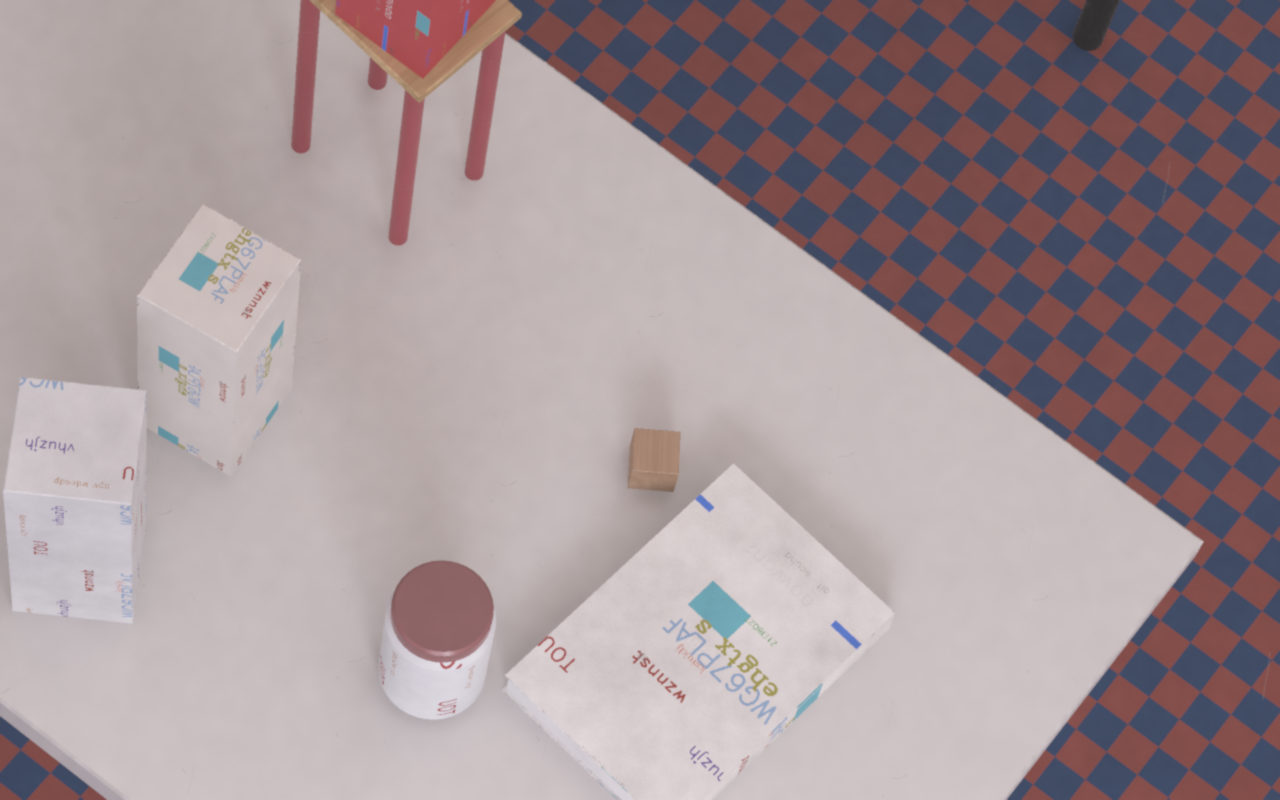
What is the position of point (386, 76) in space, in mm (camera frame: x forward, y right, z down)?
(2823, -167, -213)

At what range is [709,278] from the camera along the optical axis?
2.80 m

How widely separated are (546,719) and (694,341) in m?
0.28

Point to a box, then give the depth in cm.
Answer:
(217, 338), 254.0 cm

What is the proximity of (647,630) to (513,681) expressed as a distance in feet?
0.30

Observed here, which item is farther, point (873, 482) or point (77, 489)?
point (873, 482)

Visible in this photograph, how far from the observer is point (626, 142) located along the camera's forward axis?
9.307ft

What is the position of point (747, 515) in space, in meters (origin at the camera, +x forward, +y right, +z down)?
(2.707, 0.068, 0.073)

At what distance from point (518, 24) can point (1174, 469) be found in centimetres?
70.0

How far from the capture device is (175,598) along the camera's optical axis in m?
2.67

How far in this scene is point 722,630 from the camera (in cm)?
267.4

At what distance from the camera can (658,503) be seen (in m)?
2.73

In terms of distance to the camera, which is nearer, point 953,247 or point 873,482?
point 873,482

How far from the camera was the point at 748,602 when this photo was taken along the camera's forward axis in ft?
8.80

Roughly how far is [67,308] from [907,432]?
1.787 ft

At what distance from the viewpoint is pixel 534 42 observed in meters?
3.81

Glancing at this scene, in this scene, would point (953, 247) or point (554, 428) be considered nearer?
point (554, 428)

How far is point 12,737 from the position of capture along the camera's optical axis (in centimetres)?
349.8
